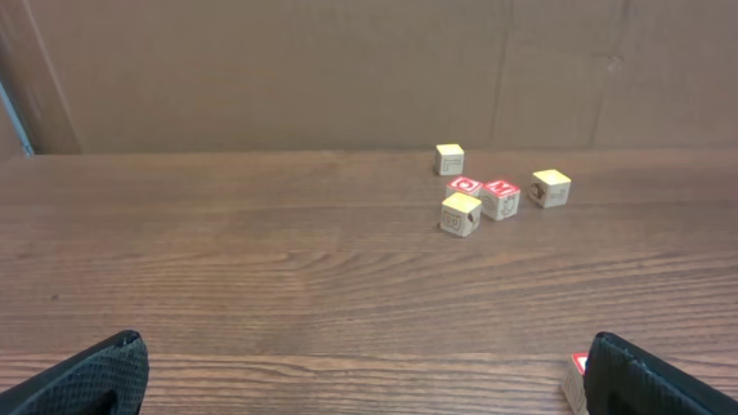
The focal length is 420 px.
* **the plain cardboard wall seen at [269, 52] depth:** 56.5cm
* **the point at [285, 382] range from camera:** 28.0cm
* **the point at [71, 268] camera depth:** 38.7cm
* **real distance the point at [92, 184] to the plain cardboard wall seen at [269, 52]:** 29.2cm
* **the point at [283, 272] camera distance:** 37.9cm
